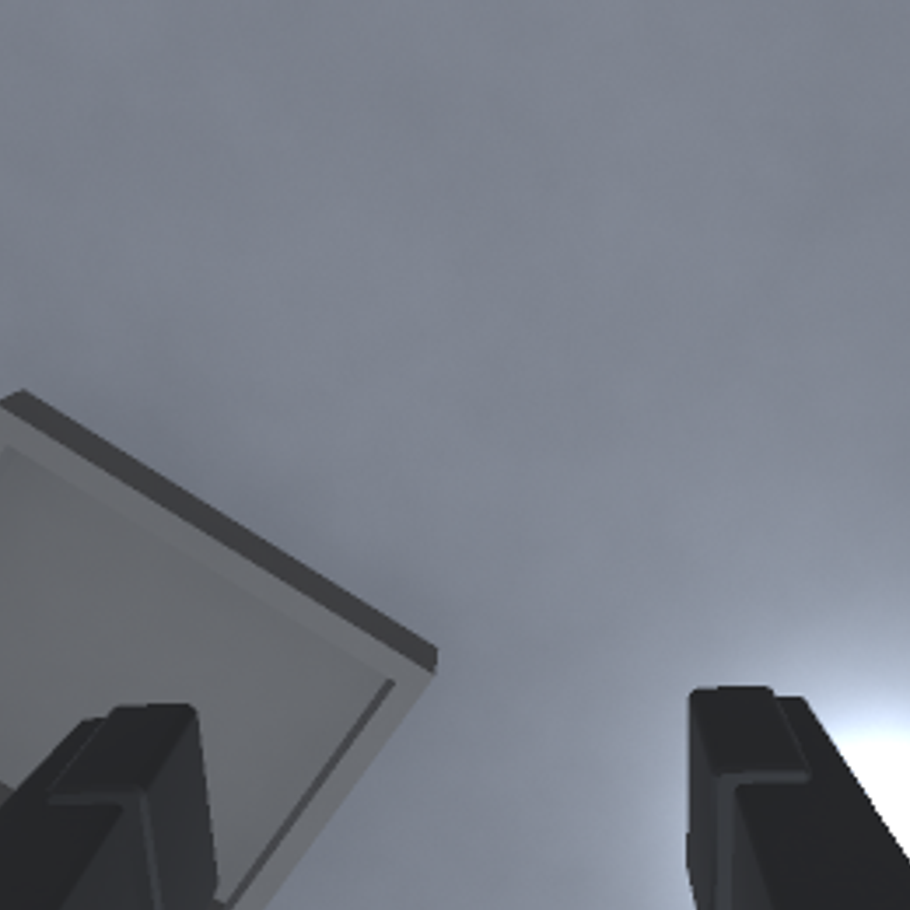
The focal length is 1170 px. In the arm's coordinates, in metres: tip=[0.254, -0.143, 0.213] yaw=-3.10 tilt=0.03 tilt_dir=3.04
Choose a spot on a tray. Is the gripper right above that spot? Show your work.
Tray: at (103, 628)
Spot straight below the gripper: (473, 442)
Error right in the image ~ -0.087 m
Error up in the image ~ -0.040 m
Image right, in the arm's axes = (cos(yaw), sin(yaw)) = (cos(-3.10), sin(-3.10)) = (-0.999, -0.042)
Image up, in the arm's axes = (-sin(yaw), cos(yaw)) = (0.042, -0.999)
Move = error right * image right + error up * image up = -0.087 * (-0.999, -0.042) + (-0.040) * (0.042, -0.999) = (0.085, 0.044) m
Goal = tip + move = (0.254, -0.143) + (0.085, 0.044) = (0.339, -0.099) m
Distance to move = sqrt(0.085**2 + 0.044**2) = 0.096 m
Lined up (within 0.02 m)? 0.096 >= 0.02, so no
